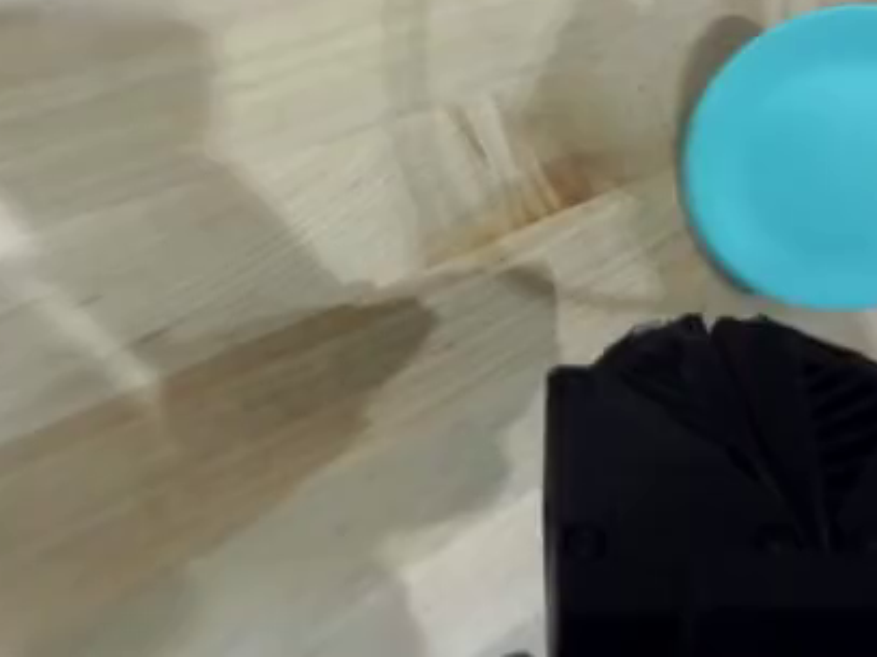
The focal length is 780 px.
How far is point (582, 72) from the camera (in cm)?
27.4
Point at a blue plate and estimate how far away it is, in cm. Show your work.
Position in the image: (839, 222)
Edges: (829, 306), (862, 7)
Apparent span = √((862 - 829)² + (306 - 7)²) = 301 px
Actual span ≈ 11.5 cm
Depth = focal length · actual span / apparent span = 780 · 11.5 / 301 = 29.8 cm
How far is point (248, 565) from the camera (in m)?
0.226
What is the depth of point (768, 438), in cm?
15.5
